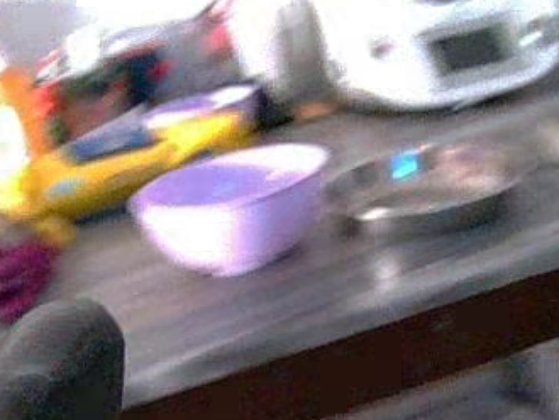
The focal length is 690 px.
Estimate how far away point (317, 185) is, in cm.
48.6
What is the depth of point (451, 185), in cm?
55.2
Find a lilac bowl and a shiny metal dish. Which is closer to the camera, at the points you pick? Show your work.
Lilac bowl: at (222, 215), depth: about 44.2 cm
Shiny metal dish: at (441, 187), depth: about 55.5 cm
Comparison: 44.2 < 55.5
Closer: lilac bowl
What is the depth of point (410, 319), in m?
0.429
